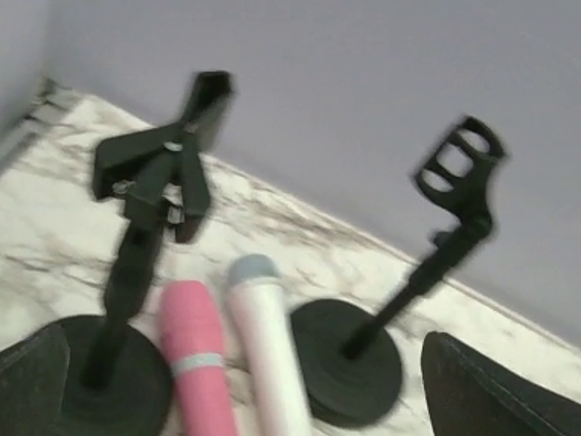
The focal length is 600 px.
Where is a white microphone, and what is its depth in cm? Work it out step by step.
Location: (256, 301)
Edge pixels: (262, 420), (306, 410)
Apparent size = sqrt((306 - 262)^2 + (420 - 410)^2) = 45 px
Actual size: about 3.2 cm
Distance from the camera = focal length * actual size / apparent size = 600 * 3.2 / 45 = 42.7 cm
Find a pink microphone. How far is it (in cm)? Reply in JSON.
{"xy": [192, 334], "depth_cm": 41.0}
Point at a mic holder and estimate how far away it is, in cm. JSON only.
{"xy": [118, 398], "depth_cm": 38.4}
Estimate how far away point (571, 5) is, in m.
0.436
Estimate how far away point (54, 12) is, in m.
0.545
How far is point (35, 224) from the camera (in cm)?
46.4
